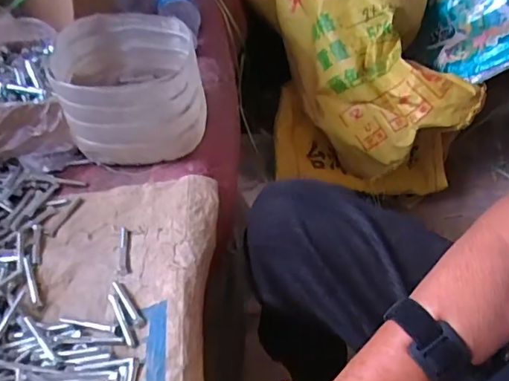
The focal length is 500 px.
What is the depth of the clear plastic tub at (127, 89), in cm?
61.0
